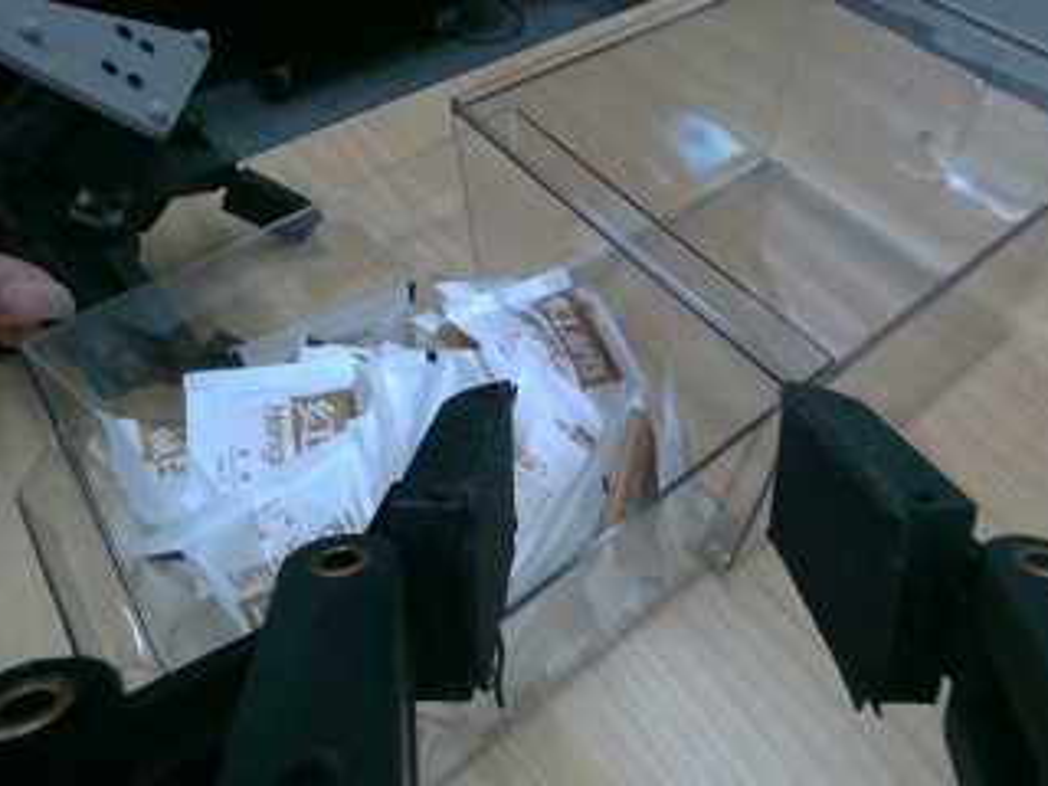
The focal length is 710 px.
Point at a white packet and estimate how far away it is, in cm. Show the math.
Position in the image: (266, 411)
Endpoints: (188, 440), (344, 423)
Size in the image = √((344 − 188)² + (440 − 423)²) = 157 px
Physical size ≈ 4.4 cm
Distance = focal length × physical size / size in the image = 710 × 4.4 / 157 = 19.9 cm
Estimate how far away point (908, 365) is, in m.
0.23
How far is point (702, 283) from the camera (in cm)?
19.5
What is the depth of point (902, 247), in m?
0.35
